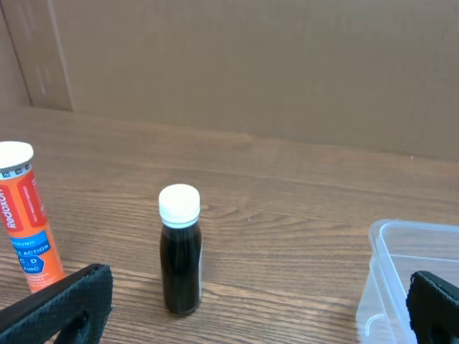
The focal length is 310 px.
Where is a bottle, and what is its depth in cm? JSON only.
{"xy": [178, 197], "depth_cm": 22.9}
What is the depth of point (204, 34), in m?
0.53
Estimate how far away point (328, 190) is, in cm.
46.9
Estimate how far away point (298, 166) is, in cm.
52.5
